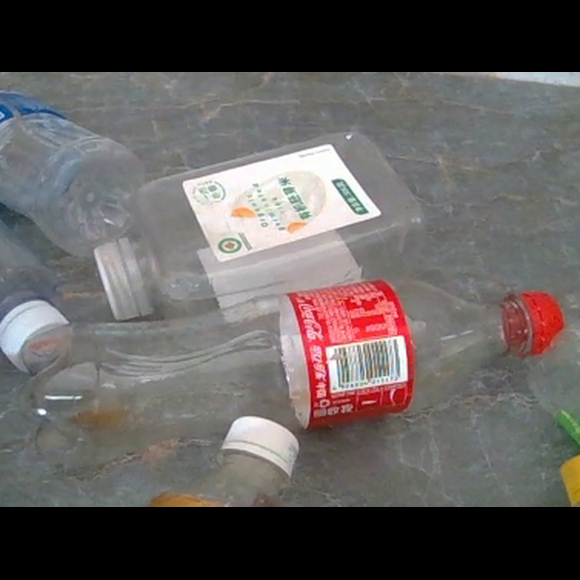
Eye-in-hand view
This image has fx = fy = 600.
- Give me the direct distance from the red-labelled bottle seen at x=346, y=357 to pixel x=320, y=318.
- Around 0.02 m
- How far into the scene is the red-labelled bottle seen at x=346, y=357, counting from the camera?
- Around 0.25 m
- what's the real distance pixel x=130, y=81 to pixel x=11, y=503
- Around 0.33 m
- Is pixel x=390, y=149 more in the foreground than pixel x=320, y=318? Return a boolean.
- False
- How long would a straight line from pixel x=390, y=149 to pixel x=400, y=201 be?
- Around 0.13 m
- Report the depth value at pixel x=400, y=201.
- Around 0.31 m
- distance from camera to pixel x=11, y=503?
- Around 0.26 m
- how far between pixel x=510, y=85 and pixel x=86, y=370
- Around 0.39 m
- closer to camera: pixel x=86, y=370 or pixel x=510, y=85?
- Pixel x=86, y=370
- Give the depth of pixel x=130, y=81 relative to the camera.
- Around 0.47 m
